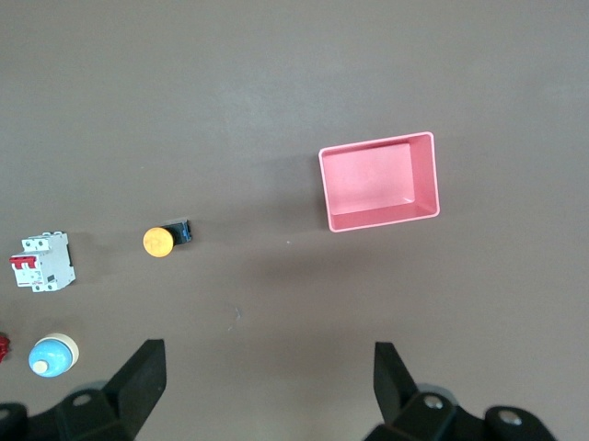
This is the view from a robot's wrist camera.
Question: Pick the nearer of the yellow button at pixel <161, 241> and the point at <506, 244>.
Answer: The yellow button at pixel <161, 241>

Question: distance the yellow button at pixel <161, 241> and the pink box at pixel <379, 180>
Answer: 311 millimeters

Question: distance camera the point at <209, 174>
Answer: 514 millimeters

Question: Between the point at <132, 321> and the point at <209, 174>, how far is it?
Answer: 263 millimeters

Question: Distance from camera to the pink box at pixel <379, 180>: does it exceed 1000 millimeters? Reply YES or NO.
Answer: NO

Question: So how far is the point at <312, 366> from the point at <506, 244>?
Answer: 356 millimeters

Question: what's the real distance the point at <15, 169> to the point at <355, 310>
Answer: 543 millimeters

